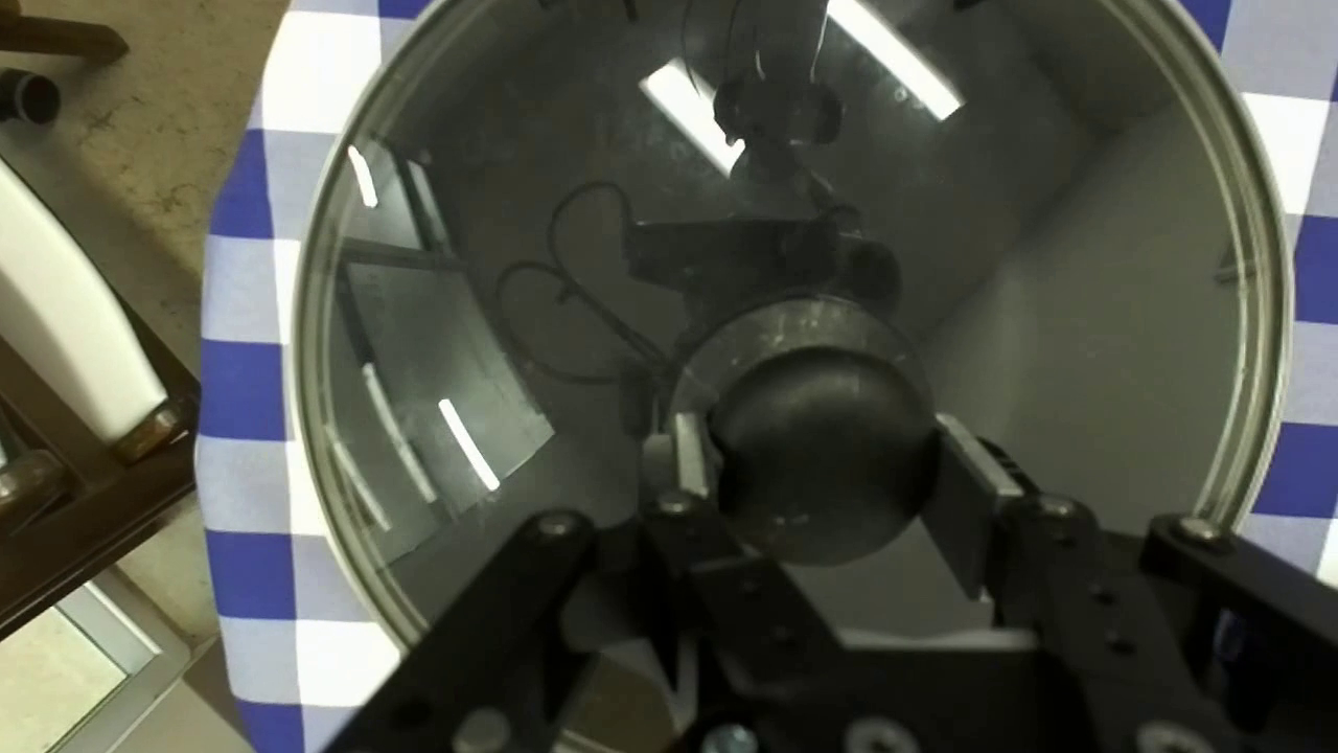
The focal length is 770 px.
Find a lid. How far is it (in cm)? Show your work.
Pixel: (633, 168)
Edge pixels: (296, 340), (1272, 198)
Size in pixels = √((1272 − 296)² + (340 − 198)²) = 986 px
Real size ≈ 24.9 cm
Depth = focal length × real size ÷ size in pixels = 770 × 24.9 ÷ 986 = 19.4 cm
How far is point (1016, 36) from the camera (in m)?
0.186
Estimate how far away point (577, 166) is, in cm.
19.7
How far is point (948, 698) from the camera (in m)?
0.087
